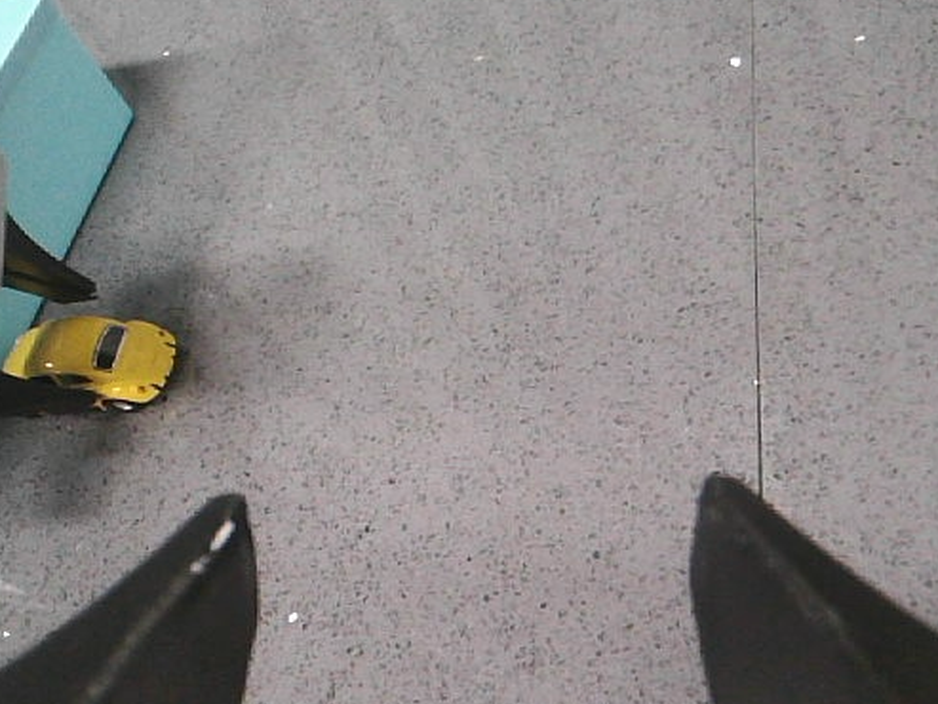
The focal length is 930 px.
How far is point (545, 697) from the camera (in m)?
0.346
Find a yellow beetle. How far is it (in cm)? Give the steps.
Location: (120, 360)
Edge pixels: (30, 331), (166, 378)
Apparent span = sqrt((166 - 30)**2 + (378 - 331)**2) = 144 px
Real span ~ 7.8 cm
Distance from the camera = focal length * real span / apparent span = 930 * 7.8 / 144 = 50.4 cm
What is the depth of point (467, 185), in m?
0.498
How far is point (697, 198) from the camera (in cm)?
44.1
